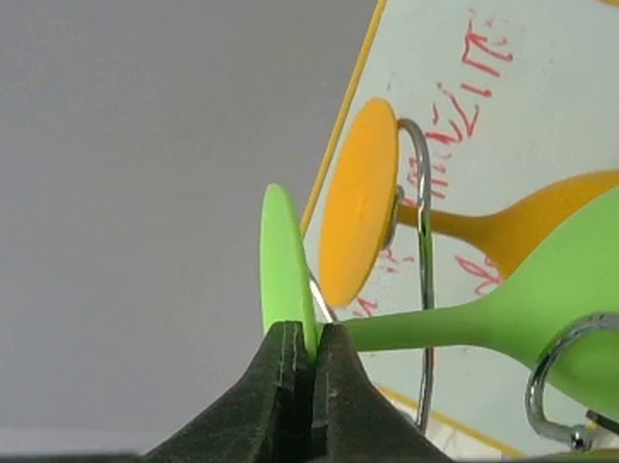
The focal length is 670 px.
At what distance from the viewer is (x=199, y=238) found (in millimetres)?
737

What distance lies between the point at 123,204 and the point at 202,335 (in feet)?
0.819

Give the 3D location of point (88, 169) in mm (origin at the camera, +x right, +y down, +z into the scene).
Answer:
(-209, -58, 647)

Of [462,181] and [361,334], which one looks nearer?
[361,334]

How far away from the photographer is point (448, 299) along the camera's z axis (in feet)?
1.738

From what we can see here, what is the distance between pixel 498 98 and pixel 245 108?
24.1 centimetres

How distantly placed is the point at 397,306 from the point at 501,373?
99 millimetres

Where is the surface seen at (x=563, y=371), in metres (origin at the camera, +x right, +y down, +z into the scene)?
(0.059, 0.033, 0.151)

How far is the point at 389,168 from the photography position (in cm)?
20.7

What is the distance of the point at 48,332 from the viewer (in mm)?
817

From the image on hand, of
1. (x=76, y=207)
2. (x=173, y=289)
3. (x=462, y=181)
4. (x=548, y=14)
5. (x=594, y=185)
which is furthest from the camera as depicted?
(x=173, y=289)

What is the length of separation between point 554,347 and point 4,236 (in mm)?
656

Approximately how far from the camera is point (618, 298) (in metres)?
0.141

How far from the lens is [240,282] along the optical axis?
80.4 cm

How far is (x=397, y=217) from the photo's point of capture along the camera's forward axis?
208mm

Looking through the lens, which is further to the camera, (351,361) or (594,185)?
(594,185)

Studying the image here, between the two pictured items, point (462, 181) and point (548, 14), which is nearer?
point (548, 14)

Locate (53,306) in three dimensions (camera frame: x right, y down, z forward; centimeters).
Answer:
(-29.4, 8.7, 78.4)

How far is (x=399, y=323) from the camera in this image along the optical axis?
0.524ft

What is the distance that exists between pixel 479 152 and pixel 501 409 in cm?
20.8

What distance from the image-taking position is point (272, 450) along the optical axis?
8.1 cm

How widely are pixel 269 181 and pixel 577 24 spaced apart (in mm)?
339

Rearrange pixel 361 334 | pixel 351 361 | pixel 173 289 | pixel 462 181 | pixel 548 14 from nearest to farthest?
pixel 351 361 < pixel 361 334 < pixel 548 14 < pixel 462 181 < pixel 173 289
